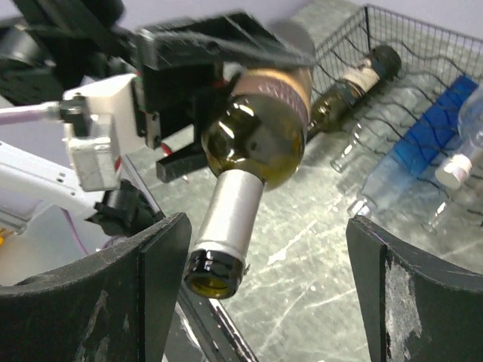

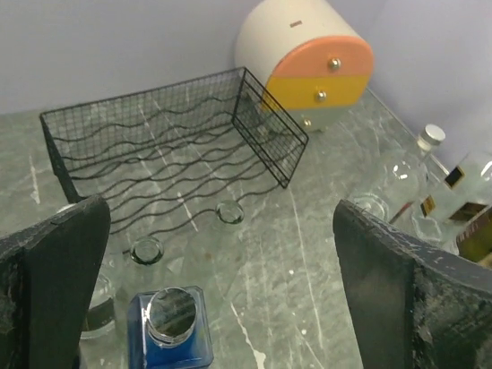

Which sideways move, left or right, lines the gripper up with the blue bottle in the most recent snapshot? left
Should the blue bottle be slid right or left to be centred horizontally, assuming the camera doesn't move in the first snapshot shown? left
